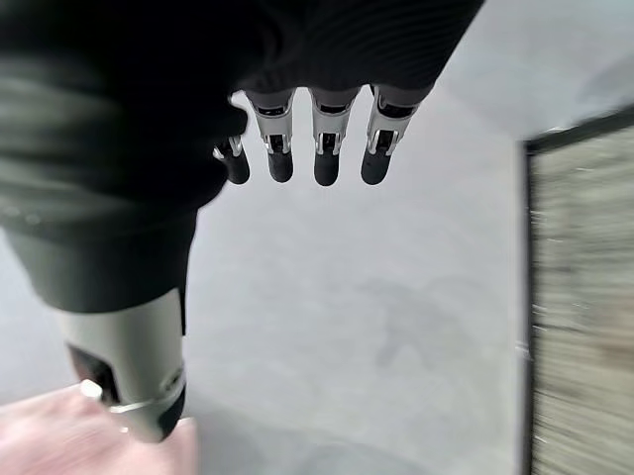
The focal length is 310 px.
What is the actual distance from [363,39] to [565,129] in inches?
30.96

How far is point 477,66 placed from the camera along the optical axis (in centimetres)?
52.7

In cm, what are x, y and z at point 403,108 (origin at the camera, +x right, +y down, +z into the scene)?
(3.8, -5.4, 11.7)

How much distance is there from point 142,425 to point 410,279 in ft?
1.714

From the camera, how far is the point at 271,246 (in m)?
0.441

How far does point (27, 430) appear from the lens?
260 mm

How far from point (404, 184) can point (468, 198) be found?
173mm

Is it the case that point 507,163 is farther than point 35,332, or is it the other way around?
point 507,163

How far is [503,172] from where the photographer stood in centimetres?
70.4

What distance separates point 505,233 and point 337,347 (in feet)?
1.592

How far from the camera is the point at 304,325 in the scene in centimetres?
45.4

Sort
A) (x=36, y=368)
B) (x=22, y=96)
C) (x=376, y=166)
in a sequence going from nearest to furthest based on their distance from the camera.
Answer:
1. (x=22, y=96)
2. (x=376, y=166)
3. (x=36, y=368)

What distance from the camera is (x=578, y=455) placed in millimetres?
591

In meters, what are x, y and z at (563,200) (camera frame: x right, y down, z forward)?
(0.610, -0.121, 0.730)

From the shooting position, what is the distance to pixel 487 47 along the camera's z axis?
1.614 feet

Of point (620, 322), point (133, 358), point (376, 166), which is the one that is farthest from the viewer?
point (620, 322)

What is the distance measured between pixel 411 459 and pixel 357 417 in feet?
0.459

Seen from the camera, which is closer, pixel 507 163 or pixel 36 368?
pixel 36 368

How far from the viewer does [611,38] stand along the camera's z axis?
431mm

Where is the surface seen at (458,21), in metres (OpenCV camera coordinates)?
(0.037, -0.055, 0.074)

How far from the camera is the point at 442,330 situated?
578 millimetres

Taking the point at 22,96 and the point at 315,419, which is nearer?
the point at 22,96

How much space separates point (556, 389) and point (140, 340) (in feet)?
2.804
